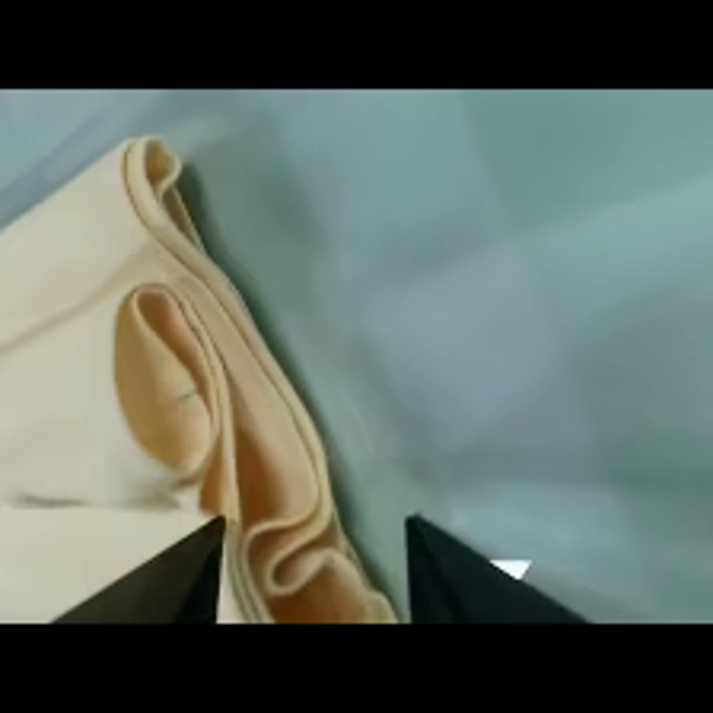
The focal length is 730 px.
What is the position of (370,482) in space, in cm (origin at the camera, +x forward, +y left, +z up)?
(19.0, -1.6, -2.2)

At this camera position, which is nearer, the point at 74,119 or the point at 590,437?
the point at 590,437

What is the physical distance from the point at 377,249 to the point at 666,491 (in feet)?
0.248

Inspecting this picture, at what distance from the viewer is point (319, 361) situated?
0.181 meters

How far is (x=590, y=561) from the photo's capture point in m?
0.161

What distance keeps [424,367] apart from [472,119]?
0.054 metres

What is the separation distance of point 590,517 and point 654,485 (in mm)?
16

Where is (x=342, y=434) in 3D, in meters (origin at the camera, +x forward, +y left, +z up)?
(0.188, -0.008, -0.010)

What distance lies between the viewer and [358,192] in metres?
0.152

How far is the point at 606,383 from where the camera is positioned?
0.140 metres

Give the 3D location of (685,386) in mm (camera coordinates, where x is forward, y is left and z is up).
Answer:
(131, -67, 2)

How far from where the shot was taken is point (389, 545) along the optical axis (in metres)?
0.197

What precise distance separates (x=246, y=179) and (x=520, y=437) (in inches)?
3.33

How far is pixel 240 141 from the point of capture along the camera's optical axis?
164 mm

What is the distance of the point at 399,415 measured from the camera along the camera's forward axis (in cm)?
17.4

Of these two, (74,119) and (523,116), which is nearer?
(523,116)

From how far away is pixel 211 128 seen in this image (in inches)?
6.60

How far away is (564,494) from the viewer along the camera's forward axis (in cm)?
15.7

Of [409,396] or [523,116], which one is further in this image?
[409,396]

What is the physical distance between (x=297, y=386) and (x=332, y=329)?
0.075 ft
